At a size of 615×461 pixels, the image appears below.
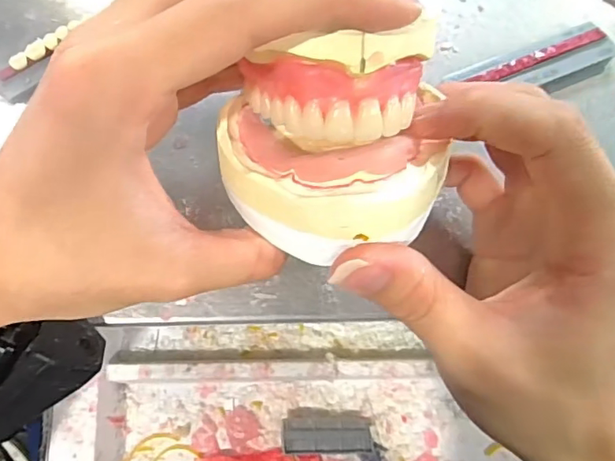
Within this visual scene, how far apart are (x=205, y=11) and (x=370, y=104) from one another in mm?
51

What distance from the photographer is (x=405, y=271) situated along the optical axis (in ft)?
0.513

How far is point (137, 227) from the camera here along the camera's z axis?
146 mm

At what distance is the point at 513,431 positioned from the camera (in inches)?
7.19

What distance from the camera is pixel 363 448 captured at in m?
0.370

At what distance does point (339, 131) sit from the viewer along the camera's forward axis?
0.473ft

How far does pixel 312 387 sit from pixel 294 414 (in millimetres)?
22

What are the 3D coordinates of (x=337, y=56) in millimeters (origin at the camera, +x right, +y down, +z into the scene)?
(7, -44, 133)

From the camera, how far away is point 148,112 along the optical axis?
0.124 m

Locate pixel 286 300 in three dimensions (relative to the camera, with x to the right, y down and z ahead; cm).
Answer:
(-1.0, 2.9, 22.8)

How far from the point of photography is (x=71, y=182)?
0.432 feet

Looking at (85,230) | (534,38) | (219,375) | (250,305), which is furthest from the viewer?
(219,375)

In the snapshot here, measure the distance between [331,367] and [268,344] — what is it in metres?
0.051

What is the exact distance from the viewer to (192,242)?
15.7cm

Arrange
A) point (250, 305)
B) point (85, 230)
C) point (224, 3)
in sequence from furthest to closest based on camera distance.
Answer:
point (250, 305) → point (85, 230) → point (224, 3)

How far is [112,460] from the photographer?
0.358 meters

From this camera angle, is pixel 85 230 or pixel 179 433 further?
pixel 179 433

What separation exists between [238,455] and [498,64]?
11.25 inches

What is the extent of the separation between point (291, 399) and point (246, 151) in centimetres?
25.6

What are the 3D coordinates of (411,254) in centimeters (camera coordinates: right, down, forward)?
(2.9, 0.6, 15.7)

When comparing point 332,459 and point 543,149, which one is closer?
point 543,149

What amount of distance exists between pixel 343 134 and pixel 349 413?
0.932ft

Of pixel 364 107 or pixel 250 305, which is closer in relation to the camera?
pixel 364 107
